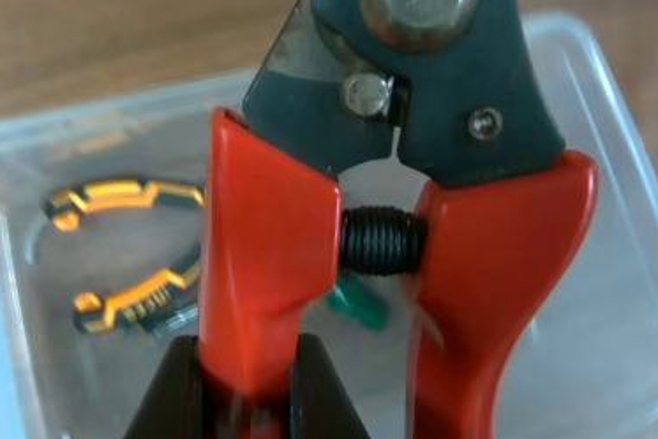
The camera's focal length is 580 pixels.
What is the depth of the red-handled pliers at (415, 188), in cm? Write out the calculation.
True size ≈ 5.3 cm
Edges: (212, 125), (581, 240)
Size in the image = √((581 - 212)² + (240 - 125)²) = 387 px
Depth = focal length · true size / size in the image = 580 · 5.3 / 387 = 7.9 cm
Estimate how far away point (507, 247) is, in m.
0.08
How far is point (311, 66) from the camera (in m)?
0.08
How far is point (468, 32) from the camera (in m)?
0.07
